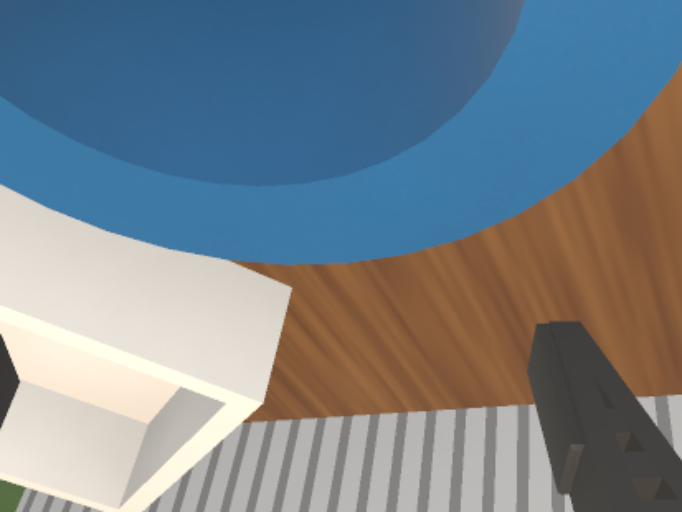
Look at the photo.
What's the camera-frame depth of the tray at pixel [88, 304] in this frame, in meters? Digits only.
0.186
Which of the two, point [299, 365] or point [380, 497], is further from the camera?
point [380, 497]
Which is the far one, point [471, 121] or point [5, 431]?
point [5, 431]
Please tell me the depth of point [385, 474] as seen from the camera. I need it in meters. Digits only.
0.616
